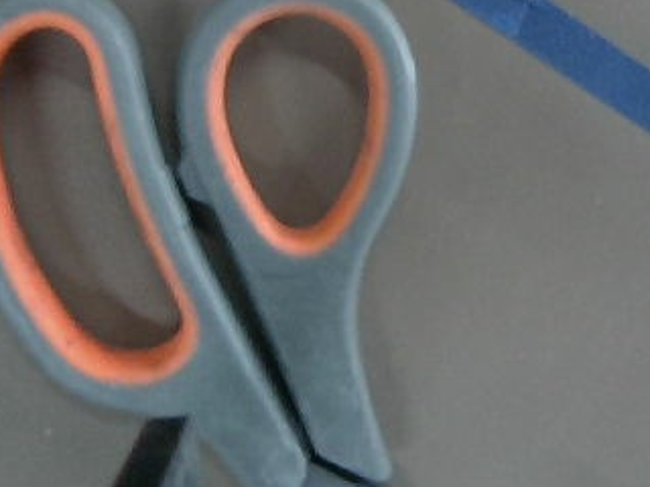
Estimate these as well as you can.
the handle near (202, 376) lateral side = left
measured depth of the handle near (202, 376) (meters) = 0.162
